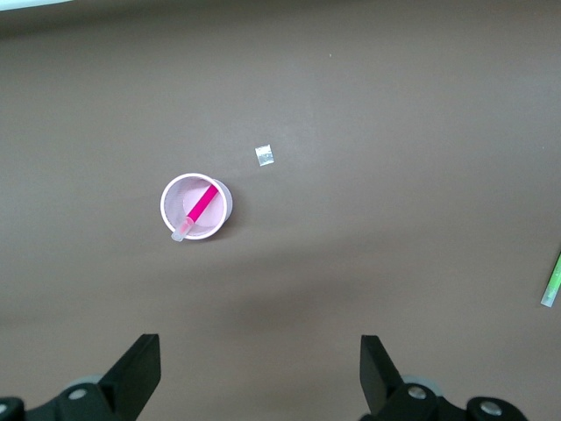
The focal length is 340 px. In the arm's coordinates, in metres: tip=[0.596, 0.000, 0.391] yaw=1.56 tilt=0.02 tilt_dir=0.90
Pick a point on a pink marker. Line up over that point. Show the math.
Pink marker: pixel (180, 232)
Where the gripper would land: (274, 228)
Error right in the picture ≈ -0.123 m
Error up in the picture ≈ 0.012 m
Picture right, in the arm's axes = (cos(yaw), sin(yaw)) = (cos(1.56), sin(1.56)) = (0.011, 1.000)
Picture up, in the arm's axes = (-sin(yaw), cos(yaw)) = (-1.000, 0.011)
Move = error right × picture right + error up × picture up = -0.123 × (0.011, 1.000) + 0.012 × (-1.000, 0.011) = (-0.013, -0.123) m
Target = tip + move = (0.596, 0.000) + (-0.013, -0.123) = (0.583, -0.123) m
Length of the move = √((-0.013)² + (-0.123)²) = 0.124 m
Lined up to begin with (within 0.02 m)? 0.124 ≥ 0.02, so no
